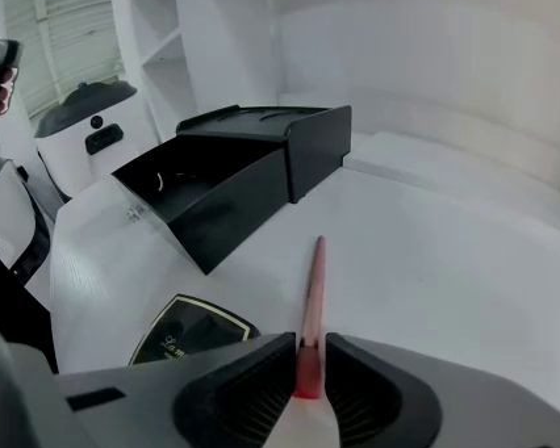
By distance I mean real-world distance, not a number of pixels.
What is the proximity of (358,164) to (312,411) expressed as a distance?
0.892ft

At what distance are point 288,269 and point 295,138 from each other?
0.119 meters

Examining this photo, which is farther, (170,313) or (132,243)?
(132,243)

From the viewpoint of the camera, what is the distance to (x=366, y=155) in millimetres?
266

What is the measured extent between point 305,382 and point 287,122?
9.97 inches

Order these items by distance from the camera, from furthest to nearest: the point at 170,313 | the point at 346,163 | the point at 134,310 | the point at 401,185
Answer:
the point at 346,163, the point at 401,185, the point at 134,310, the point at 170,313

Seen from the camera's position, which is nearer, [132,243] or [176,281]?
[176,281]

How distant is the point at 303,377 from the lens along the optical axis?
0.093 m

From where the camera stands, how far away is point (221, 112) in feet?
1.144

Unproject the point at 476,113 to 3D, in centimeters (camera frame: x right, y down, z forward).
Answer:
(33.7, -21.0, 22.9)

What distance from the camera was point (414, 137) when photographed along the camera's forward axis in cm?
32.5

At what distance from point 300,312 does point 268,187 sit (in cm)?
11.1

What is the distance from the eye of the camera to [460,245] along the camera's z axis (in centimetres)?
13.2

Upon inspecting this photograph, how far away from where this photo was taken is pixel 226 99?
1.301 ft

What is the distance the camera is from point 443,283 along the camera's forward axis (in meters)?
0.111

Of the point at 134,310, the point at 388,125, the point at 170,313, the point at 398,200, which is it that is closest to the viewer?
the point at 170,313

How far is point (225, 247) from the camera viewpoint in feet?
0.535

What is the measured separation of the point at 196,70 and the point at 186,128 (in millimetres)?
131

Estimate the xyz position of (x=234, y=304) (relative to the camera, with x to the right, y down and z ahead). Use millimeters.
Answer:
(-33, 55, 132)

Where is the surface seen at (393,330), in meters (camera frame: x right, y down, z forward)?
(0.067, 0.064, 0.097)

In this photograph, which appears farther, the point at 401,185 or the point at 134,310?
the point at 401,185

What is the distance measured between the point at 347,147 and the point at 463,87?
0.256 m

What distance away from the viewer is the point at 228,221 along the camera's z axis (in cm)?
15.7
